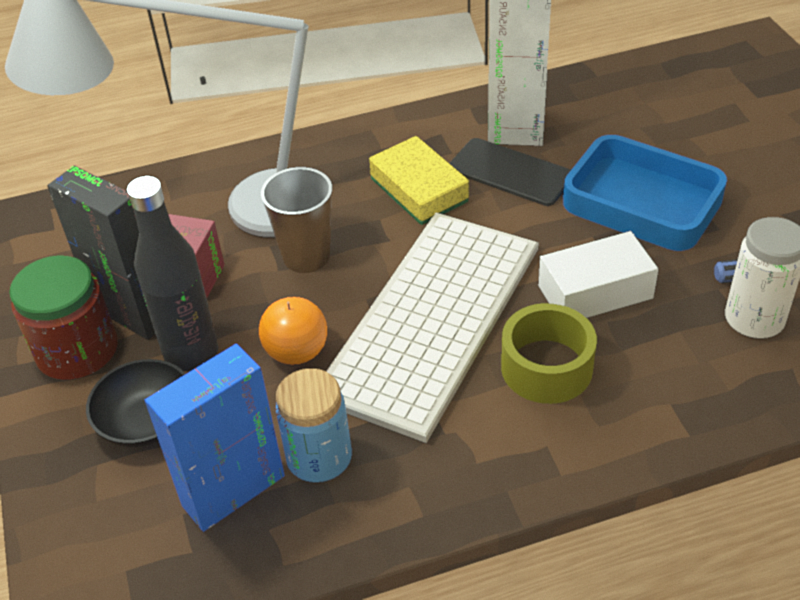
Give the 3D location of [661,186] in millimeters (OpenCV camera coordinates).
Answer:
(317, -138, 1313)

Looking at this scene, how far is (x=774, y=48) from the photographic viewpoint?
4.938ft

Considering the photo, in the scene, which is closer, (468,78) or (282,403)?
(282,403)

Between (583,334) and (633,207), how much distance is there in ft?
0.820

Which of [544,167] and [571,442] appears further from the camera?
[544,167]

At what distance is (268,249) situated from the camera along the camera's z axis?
1.274 metres

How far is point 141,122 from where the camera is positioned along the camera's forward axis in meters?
2.809

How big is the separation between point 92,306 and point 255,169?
13.76 inches

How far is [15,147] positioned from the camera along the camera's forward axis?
276.2cm

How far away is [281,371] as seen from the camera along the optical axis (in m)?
1.143

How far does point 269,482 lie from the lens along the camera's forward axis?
1.039 metres

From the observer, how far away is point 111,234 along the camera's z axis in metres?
1.070

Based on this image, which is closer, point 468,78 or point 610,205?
point 610,205

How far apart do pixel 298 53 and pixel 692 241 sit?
0.490 metres

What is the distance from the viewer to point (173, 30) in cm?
310.5

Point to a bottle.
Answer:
(170,281)

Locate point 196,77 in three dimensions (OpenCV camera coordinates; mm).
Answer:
(-549, -600, 2920)

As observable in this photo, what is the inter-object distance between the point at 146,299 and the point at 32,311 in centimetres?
11.2
